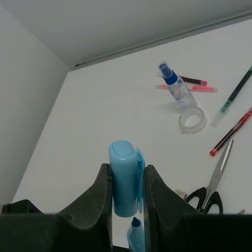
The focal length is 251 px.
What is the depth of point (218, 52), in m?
0.539
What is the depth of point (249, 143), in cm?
40.5
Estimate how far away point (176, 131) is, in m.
0.498
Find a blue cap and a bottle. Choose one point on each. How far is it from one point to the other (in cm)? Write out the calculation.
Blue cap: pixel (124, 159), depth: about 12.8 cm
Bottle: pixel (174, 87), depth: about 44.3 cm
Offset in the image plane: about 12.2 cm
Depth offset = 44.3 - 12.8 = 31.5 cm
Distance = sqrt(offset in the image plane^2 + depth offset^2) = sqrt(12.2^2 + 31.5^2) = 33.8 cm
